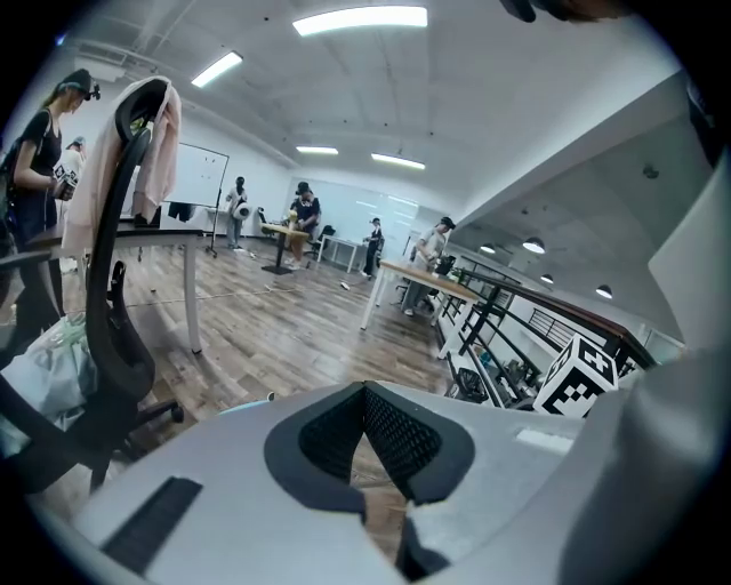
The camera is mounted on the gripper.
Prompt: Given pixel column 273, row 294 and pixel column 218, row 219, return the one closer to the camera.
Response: Pixel column 273, row 294

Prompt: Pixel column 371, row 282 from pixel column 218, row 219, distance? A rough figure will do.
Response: 14 feet

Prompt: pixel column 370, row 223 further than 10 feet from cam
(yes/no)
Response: Yes

